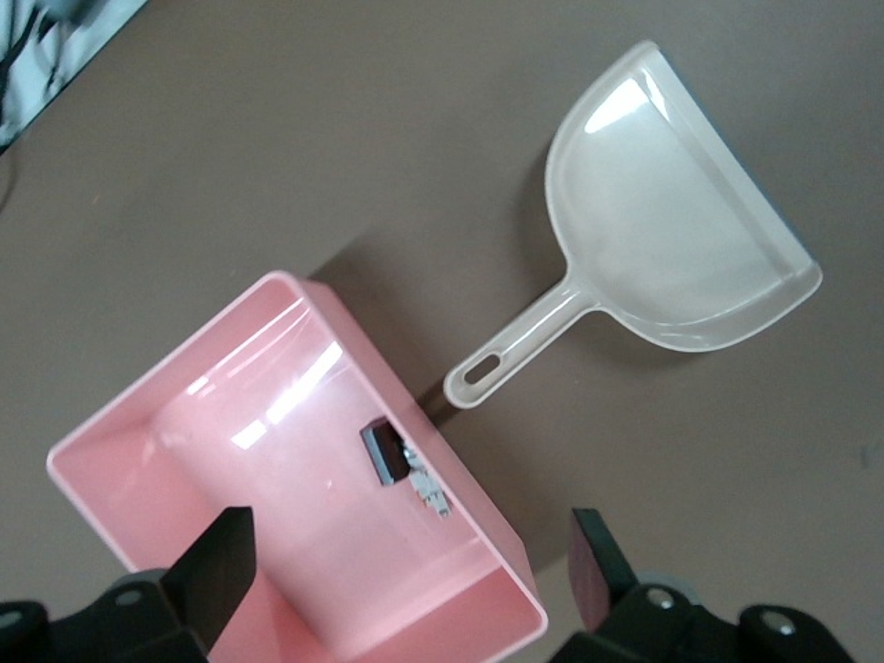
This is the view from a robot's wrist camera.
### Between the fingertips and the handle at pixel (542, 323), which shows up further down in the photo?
the fingertips

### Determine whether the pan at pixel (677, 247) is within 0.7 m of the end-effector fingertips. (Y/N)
Y

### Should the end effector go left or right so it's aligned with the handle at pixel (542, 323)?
right

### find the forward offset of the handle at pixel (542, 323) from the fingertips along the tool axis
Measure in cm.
28.6 cm

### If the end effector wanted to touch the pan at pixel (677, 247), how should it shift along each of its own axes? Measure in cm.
19.7 cm right, 11.1 cm up, 27.9 cm forward

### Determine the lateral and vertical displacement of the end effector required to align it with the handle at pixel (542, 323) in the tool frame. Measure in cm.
8.9 cm right, 4.9 cm up

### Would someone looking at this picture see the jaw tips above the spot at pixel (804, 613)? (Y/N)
Y

